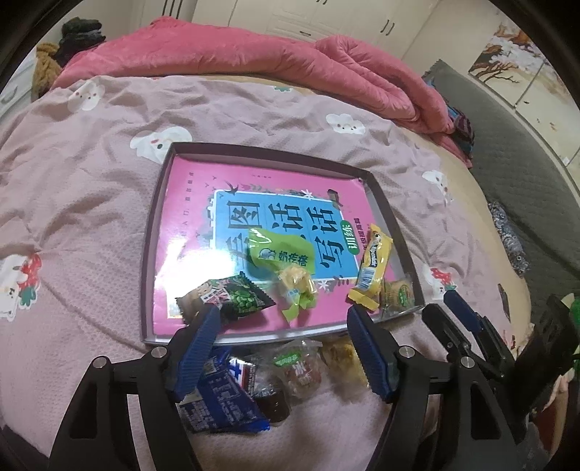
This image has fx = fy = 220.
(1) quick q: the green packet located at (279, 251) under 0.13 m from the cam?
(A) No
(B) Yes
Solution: (A)
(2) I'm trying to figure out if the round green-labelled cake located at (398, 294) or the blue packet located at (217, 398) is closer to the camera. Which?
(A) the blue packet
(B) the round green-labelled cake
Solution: (A)
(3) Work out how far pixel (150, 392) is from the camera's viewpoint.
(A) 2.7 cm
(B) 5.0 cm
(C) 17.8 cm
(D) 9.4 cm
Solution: (B)
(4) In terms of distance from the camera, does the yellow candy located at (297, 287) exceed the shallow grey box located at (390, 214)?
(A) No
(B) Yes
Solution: (A)
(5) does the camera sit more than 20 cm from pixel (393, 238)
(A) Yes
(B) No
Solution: (A)
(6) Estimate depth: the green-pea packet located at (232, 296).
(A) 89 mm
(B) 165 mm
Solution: (B)
